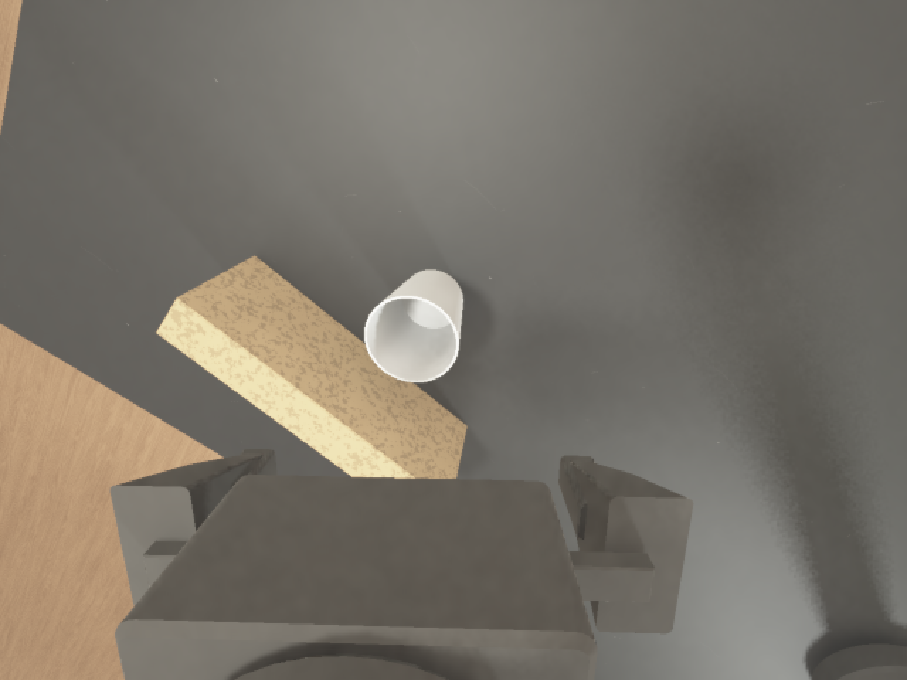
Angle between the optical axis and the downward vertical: 27 deg
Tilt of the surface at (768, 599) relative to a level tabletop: 0 deg
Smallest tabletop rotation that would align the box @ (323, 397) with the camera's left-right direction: 41 deg
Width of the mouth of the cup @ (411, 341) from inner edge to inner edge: 4.9cm
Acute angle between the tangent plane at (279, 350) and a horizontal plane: 90 deg
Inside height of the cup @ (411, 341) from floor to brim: 5.8cm
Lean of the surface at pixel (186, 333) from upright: 90 deg
